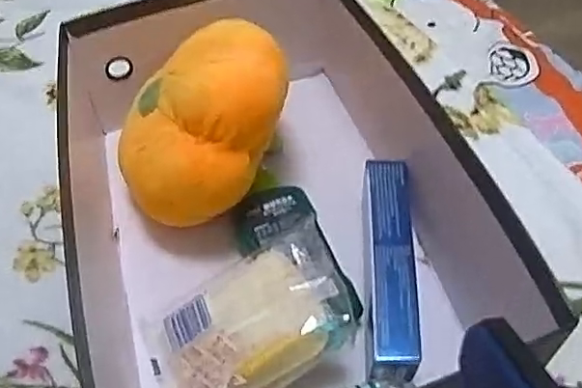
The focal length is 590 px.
Q1. If this image were displayed mirrored, would the orange plush show up on the right or left half?
A1. Right

Q2. With sorted(objs, key=lambda o: -o.x), would the orange plush appear after or before a detection at the image's centre column?
A2. After

